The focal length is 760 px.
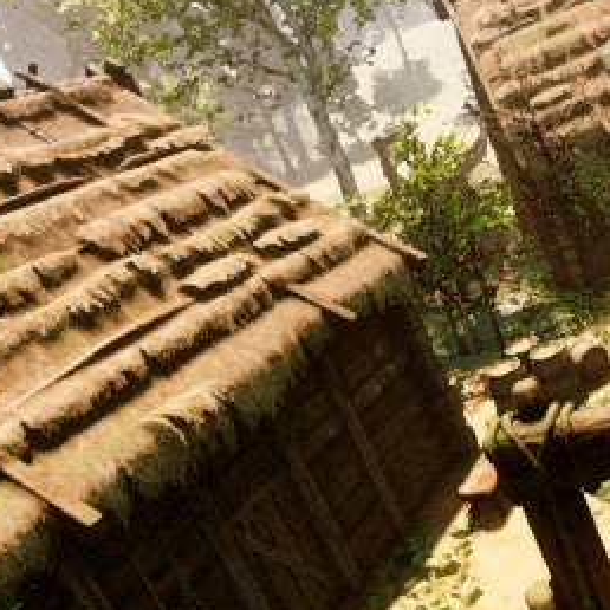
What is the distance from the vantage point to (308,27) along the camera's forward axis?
25.8 meters

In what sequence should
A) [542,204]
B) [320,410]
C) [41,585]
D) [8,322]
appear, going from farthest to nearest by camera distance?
[542,204]
[320,410]
[8,322]
[41,585]

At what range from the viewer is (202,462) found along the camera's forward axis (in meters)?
8.38

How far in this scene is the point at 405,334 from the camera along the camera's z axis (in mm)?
11664

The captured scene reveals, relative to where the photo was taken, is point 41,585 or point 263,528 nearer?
point 41,585

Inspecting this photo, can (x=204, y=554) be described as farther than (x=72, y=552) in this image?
Yes

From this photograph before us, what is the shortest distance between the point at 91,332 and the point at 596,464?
6.50 metres

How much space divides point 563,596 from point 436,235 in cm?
1254

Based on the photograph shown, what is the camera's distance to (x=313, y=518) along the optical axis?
983 cm

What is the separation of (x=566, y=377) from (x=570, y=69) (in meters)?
8.91

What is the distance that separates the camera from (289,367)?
31.0ft

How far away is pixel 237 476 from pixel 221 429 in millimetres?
840

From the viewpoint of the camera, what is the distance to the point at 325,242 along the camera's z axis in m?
11.1

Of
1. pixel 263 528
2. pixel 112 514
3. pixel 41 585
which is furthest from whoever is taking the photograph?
pixel 263 528

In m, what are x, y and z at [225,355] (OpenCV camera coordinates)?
(-0.83, 0.58, 9.15)

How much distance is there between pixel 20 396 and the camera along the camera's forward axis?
8.22 metres

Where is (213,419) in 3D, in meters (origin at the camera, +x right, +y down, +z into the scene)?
(-0.90, 1.23, 8.55)

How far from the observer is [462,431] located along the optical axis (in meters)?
11.9

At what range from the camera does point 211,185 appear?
11636 mm

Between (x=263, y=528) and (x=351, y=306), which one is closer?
(x=263, y=528)

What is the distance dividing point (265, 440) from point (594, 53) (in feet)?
42.3

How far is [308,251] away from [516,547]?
4854 millimetres

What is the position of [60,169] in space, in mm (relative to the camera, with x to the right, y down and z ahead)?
(-3251, -1900, 11419)
